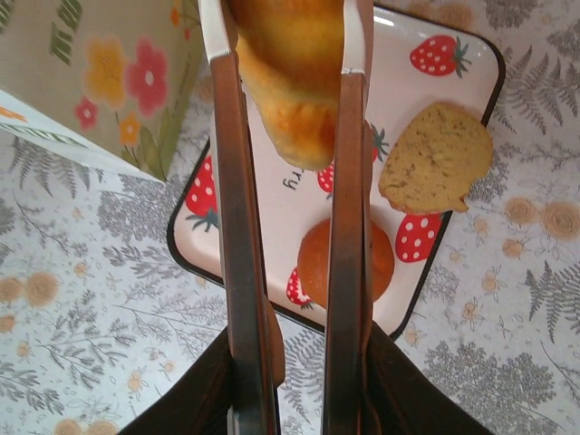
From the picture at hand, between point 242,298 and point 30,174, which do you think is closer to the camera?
point 242,298

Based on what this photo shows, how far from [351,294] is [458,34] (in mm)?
416

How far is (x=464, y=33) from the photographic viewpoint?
1.263ft

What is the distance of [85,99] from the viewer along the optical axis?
247mm

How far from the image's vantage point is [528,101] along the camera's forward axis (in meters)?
0.37

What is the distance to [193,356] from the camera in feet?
1.22

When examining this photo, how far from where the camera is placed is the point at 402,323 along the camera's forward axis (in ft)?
1.10

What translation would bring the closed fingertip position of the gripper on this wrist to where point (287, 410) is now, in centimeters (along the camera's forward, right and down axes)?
(25.7, -0.6, 15.8)

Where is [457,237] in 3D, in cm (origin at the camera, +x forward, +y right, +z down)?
(36.0, 17.0, 1.7)

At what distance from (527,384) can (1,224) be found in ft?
1.97

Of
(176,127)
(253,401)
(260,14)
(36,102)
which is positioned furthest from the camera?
(176,127)

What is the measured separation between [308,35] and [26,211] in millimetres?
442

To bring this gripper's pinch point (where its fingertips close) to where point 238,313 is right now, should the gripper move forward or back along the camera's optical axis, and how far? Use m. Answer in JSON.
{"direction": "back", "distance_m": 0.018}

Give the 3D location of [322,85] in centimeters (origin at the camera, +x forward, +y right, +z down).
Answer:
(13.5, 1.2, -5.2)

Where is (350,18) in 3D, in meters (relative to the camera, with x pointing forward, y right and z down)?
(0.099, 0.017, -0.057)

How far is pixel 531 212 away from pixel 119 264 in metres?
0.45

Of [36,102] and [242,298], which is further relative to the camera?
[36,102]

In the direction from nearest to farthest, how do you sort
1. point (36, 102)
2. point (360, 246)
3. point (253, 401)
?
point (253, 401) < point (360, 246) < point (36, 102)

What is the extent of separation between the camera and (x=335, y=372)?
71 mm

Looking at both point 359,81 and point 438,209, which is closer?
point 359,81

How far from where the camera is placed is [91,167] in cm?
41.6

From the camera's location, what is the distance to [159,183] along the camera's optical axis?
0.41 m

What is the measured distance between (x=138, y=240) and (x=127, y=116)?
0.15 metres

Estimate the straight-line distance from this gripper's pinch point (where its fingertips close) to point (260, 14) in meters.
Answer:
0.10

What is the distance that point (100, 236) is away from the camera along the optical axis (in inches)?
15.89

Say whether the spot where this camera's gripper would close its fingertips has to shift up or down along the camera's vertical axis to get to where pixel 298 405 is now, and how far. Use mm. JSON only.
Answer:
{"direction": "down", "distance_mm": 153}

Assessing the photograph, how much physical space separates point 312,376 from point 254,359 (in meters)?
0.31
